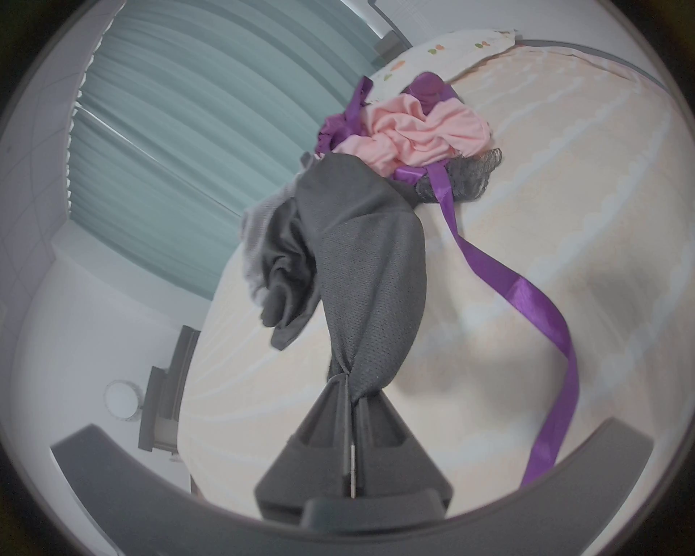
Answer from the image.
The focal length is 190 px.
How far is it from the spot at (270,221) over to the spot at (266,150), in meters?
1.285 m

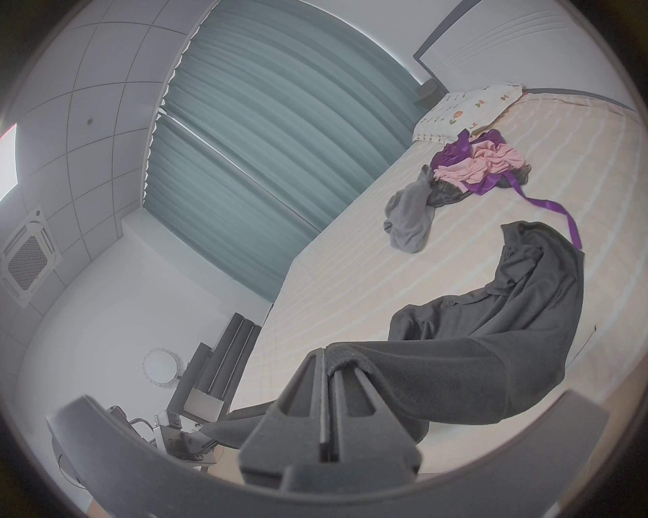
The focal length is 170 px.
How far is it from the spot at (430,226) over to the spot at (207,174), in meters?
2.216 m

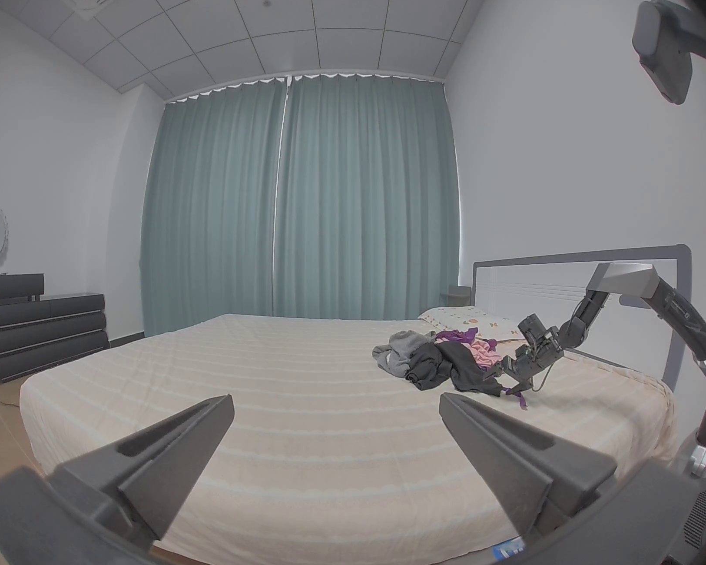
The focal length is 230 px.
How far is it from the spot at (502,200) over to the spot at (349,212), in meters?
1.219 m

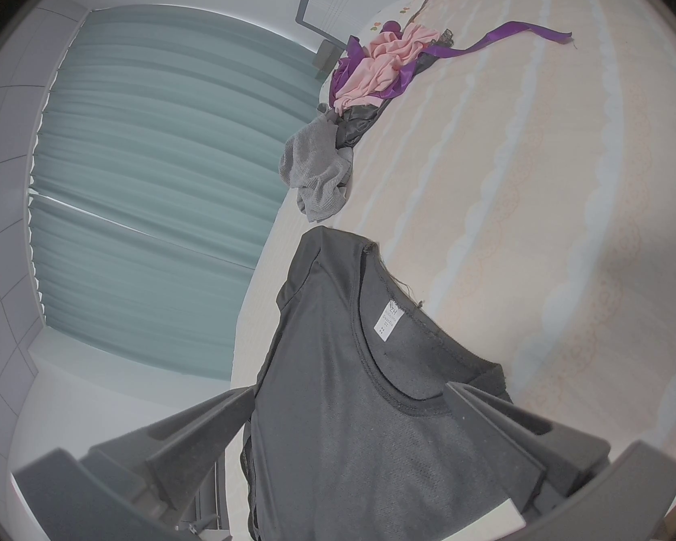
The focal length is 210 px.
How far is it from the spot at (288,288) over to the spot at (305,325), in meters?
0.094 m

